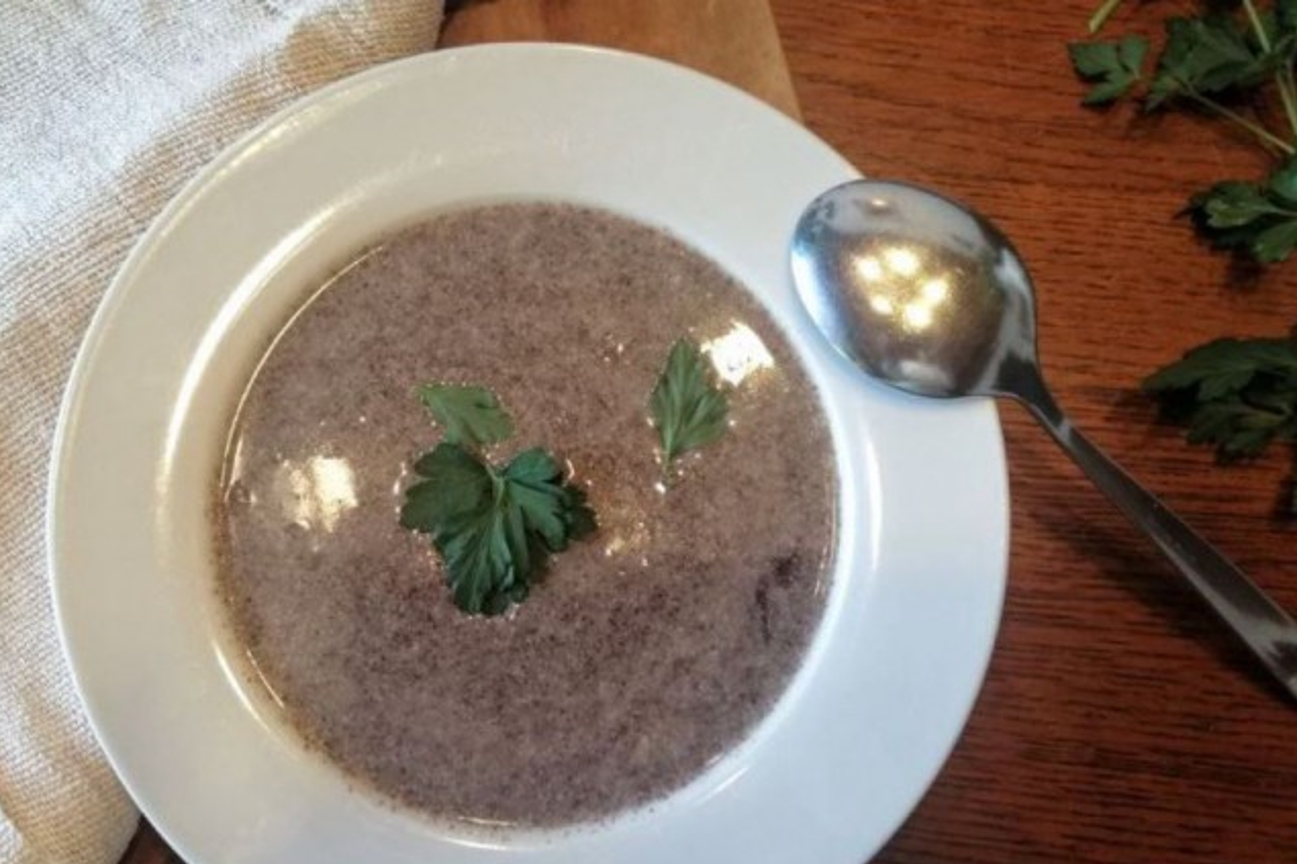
Distance, the fresh parsley at 491,505 to the spot at pixel 1120,274? Give it in centimeters.
17.1
Estimate depth: the fresh parsley at 491,505. Give it in centimeters.
46.7
Depth of the spot at pixel 1128,777 from the viewer? Give it in centimeters.
49.4
What's the distance to the spot at pixel 773,5 from the camera position? Give it in centimeters.
51.7
How far from the camera would you say the spot at pixel 689,517 is? Give it in centimeters.
48.2
What depth does the camera see the spot at pixel 1120,274 at? Give it in centimeters.
51.0
